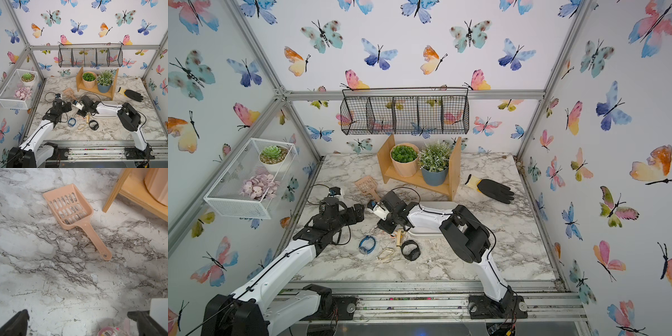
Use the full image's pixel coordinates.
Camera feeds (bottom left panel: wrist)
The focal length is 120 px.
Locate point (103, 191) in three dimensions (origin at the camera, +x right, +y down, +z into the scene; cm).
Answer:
(5.7, -16.5, 35.4)

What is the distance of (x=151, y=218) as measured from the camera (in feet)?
1.19

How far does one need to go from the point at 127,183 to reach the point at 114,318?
0.26 meters

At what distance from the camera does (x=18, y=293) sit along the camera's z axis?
0.21 meters

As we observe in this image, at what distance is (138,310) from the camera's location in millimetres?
254

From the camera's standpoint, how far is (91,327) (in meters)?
0.22

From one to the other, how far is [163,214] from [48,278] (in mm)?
265

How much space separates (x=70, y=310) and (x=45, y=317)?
4.3 cm

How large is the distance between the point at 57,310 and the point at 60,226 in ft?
0.53

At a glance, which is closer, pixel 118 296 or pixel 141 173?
pixel 118 296

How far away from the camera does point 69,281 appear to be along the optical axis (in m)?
0.24

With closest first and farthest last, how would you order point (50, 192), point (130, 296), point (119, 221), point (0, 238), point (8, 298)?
point (8, 298)
point (0, 238)
point (130, 296)
point (50, 192)
point (119, 221)

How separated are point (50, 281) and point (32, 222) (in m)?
0.12

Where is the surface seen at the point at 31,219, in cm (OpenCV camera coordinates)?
(-11.4, -6.5, 26.5)

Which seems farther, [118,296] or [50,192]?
[50,192]

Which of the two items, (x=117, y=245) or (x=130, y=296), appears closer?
(x=130, y=296)

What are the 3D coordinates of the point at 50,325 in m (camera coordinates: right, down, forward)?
(-0.056, 0.113, 0.207)

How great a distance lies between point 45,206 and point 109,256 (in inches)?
7.12

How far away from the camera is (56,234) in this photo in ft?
0.88

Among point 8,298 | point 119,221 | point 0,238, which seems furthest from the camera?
point 119,221

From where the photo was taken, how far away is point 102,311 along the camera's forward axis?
23.6 centimetres

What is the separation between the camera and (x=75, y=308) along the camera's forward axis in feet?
0.74

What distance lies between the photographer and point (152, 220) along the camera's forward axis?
14.19 inches
